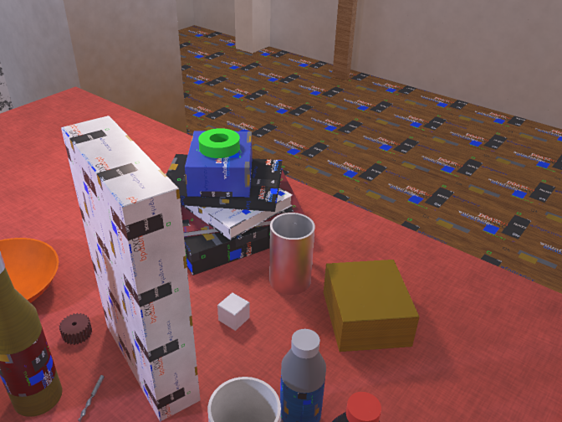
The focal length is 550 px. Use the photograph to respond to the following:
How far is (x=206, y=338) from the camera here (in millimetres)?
768

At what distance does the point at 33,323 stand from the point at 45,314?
8.36 inches

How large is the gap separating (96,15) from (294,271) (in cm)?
143.2

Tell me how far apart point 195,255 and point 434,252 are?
1.323 ft

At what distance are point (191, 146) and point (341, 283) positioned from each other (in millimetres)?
340

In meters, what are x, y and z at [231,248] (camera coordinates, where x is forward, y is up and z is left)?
(0.886, -0.061, 0.081)

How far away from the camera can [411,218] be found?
2116 mm

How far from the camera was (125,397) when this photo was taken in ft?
2.247

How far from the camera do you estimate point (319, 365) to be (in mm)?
595

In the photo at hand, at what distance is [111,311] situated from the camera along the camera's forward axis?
704 mm

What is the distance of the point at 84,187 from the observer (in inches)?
23.30

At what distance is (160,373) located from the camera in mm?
614

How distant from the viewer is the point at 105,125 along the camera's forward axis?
60.0cm

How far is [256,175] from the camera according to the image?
37.12 inches

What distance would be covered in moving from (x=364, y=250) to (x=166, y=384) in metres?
0.433

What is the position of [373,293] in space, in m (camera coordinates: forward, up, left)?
(0.765, -0.115, -0.128)

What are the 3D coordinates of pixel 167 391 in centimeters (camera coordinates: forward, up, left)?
(63.7, -21.2, 13.3)

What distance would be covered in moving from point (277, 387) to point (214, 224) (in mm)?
288
